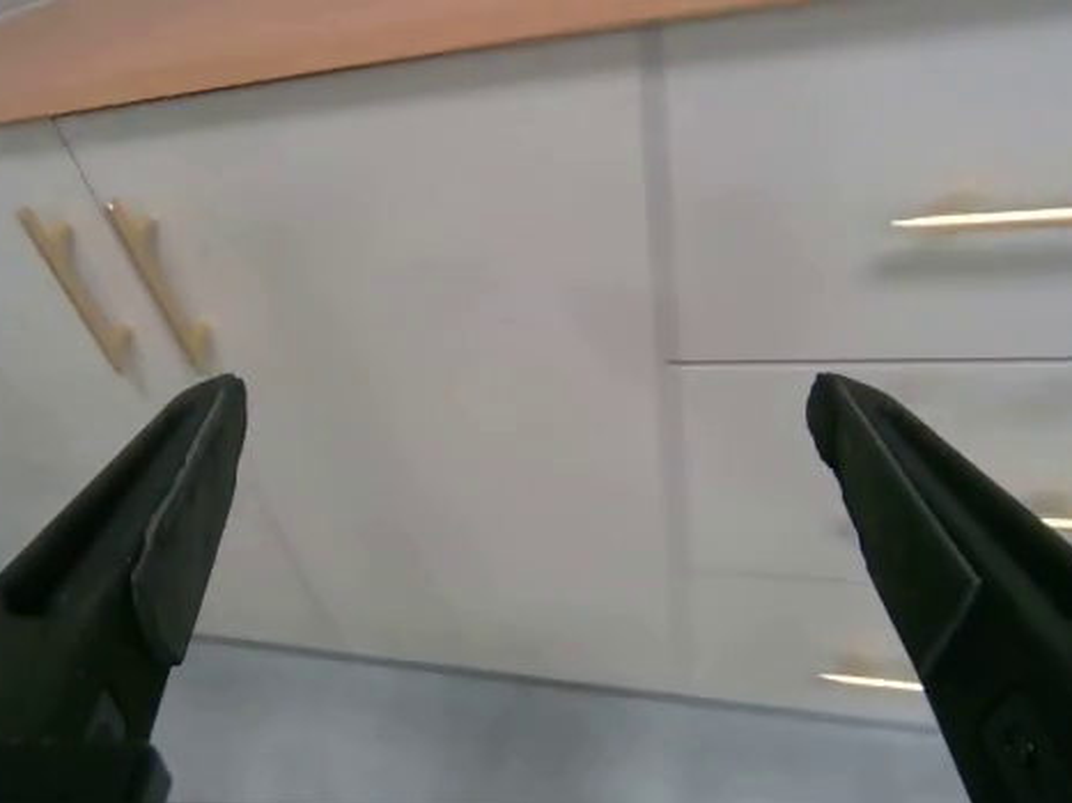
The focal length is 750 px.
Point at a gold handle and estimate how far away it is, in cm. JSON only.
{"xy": [49, 237], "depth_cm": 56.0}
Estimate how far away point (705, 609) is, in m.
0.66
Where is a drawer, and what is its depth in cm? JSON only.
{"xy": [864, 111], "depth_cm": 38.6}
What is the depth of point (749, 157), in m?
0.41
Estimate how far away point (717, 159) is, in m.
0.42
